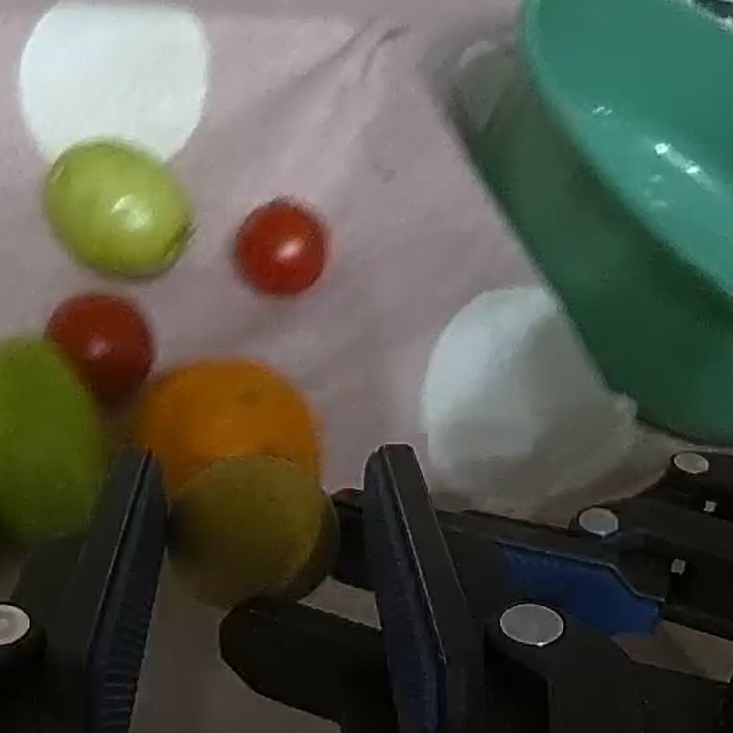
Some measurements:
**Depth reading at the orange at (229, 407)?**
approximately 0.178 m

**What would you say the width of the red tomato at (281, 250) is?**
approximately 0.027 m

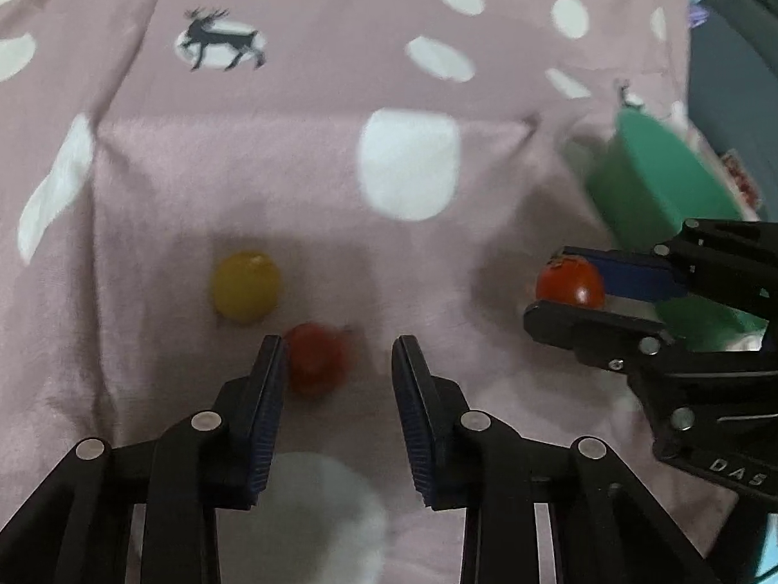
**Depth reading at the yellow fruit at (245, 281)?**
approximately 0.144 m

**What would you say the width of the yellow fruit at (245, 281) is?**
approximately 0.026 m

